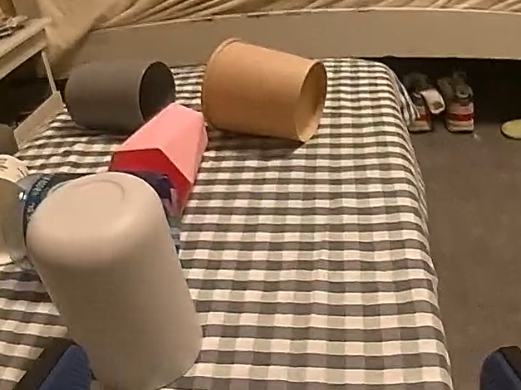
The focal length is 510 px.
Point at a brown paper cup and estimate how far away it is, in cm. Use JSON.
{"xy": [257, 89], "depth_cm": 41.8}
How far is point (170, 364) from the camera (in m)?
0.253
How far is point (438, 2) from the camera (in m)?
1.238
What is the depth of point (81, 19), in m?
1.343
